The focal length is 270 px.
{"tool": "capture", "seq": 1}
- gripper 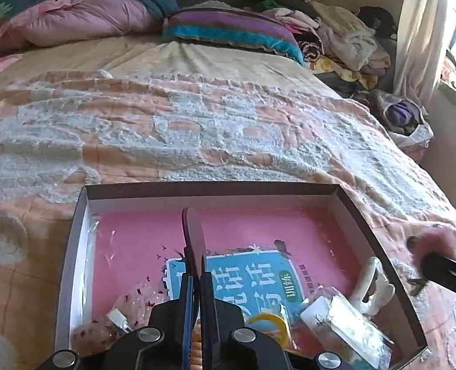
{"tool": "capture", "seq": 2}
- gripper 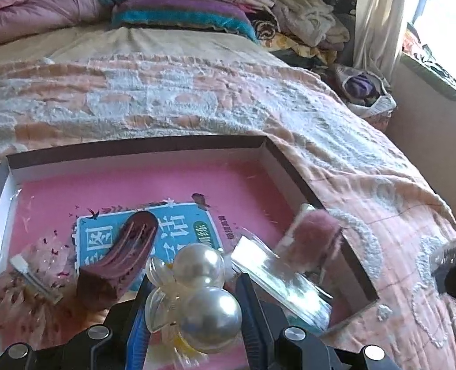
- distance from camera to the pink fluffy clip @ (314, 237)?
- roughly 185 millimetres
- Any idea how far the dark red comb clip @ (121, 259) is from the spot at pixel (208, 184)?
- roughly 136 millimetres
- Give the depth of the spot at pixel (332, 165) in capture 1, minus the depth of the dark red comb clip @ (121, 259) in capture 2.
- 256 millimetres
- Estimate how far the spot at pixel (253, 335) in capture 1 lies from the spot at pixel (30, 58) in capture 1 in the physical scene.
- roughly 1115 millimetres
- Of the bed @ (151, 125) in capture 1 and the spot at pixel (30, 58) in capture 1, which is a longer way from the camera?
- the spot at pixel (30, 58) in capture 1
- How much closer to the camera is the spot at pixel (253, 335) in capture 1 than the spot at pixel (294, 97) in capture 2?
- 510 millimetres
